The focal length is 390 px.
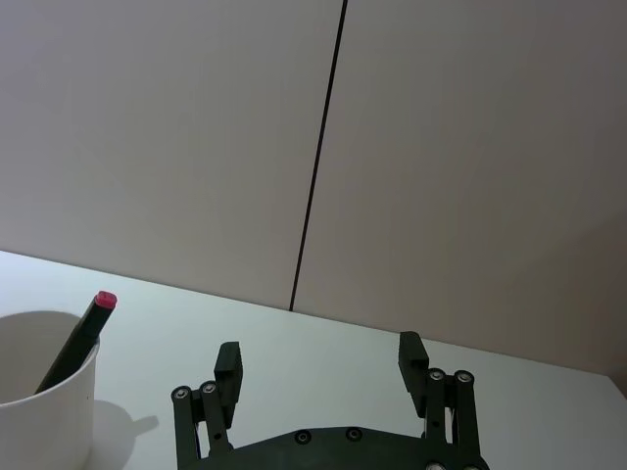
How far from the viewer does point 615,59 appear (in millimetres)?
342

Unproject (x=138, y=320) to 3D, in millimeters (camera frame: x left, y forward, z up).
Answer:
(203, 456, -101)

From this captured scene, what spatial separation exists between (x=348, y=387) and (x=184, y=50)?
0.397 meters

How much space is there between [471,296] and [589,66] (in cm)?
26.9

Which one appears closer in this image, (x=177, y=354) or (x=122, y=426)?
(x=122, y=426)

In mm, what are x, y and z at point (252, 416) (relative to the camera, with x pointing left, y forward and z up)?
(57, 377, -178)

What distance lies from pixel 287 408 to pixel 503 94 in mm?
376

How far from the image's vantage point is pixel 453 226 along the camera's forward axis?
439 mm

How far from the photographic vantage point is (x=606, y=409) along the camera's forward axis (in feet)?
1.538

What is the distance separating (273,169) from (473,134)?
8.42 inches

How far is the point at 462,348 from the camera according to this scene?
1.685 ft

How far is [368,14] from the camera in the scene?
354 mm

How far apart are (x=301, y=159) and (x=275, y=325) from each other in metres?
0.211

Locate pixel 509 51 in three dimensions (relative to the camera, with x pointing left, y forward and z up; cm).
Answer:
(-18.4, 35.1, 16.9)

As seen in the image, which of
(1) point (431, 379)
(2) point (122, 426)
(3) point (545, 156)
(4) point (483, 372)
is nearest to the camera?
(1) point (431, 379)

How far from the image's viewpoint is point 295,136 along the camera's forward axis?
416 millimetres

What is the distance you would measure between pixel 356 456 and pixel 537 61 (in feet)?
1.260

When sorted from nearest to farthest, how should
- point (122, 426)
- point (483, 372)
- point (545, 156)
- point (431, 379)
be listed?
1. point (431, 379)
2. point (122, 426)
3. point (545, 156)
4. point (483, 372)

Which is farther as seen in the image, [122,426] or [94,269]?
[94,269]

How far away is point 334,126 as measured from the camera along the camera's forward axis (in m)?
0.406

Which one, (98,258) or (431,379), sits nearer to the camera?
(431,379)

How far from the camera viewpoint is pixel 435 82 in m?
0.372

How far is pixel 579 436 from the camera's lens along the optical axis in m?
0.430
